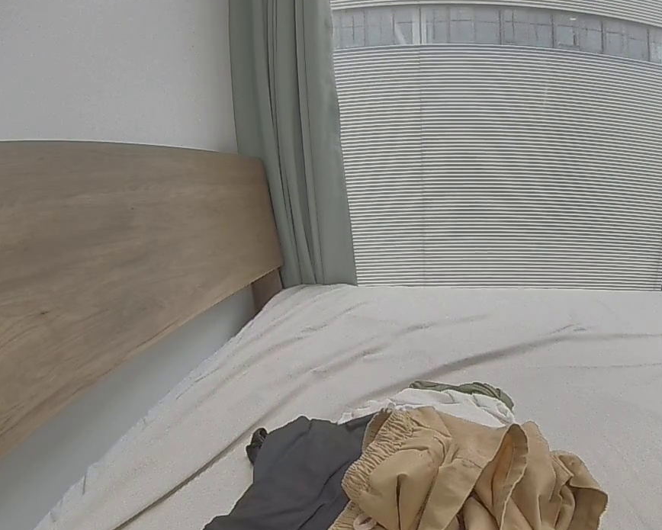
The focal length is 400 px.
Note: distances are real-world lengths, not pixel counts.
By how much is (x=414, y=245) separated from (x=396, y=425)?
1.19m

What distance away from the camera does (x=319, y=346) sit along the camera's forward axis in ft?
2.98

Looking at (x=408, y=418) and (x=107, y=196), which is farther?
(x=107, y=196)

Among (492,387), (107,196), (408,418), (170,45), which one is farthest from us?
(170,45)

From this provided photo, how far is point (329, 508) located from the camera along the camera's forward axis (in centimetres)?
37.2

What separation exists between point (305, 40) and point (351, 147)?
41.7cm

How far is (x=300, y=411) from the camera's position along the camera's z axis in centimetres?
63.5

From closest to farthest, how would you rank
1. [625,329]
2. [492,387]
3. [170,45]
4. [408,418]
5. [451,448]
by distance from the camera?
[451,448]
[408,418]
[492,387]
[625,329]
[170,45]

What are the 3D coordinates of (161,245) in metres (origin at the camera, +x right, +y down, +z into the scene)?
(-0.365, -0.051, 0.859)

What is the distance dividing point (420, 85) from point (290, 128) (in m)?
0.50

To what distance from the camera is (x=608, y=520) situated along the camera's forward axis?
30.8 centimetres

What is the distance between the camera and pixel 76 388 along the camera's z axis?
573mm

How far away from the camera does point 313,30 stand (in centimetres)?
127.7

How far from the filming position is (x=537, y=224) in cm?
140.0

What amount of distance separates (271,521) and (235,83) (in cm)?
141.0

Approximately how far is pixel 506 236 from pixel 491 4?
2.943 ft

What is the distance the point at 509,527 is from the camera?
262 mm

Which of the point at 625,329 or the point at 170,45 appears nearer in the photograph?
the point at 625,329

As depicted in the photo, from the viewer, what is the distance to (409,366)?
754mm

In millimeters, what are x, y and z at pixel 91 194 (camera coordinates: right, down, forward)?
(-423, -137, 680)

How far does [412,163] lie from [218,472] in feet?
4.15

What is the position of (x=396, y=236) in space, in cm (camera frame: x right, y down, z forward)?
(24.8, -11.5, 152.4)

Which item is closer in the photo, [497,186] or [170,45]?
[170,45]
